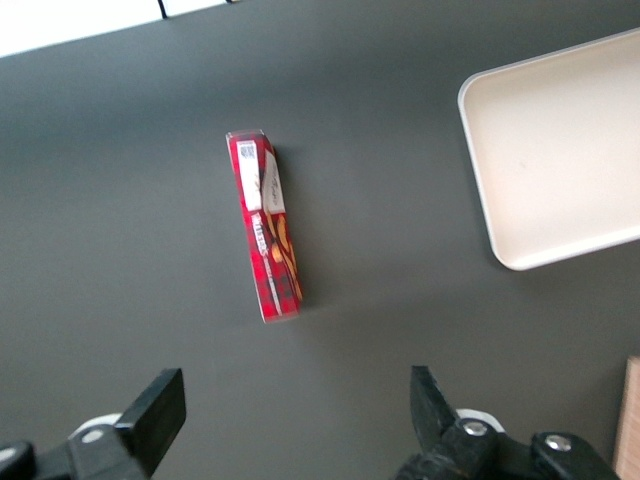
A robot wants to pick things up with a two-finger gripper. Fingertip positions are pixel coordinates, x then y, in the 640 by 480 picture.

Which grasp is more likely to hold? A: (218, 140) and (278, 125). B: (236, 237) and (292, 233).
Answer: B

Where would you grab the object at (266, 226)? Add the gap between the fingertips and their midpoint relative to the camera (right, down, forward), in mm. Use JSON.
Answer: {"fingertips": [[241, 231], [281, 224]], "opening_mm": 48, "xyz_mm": [-72, -20, 453]}

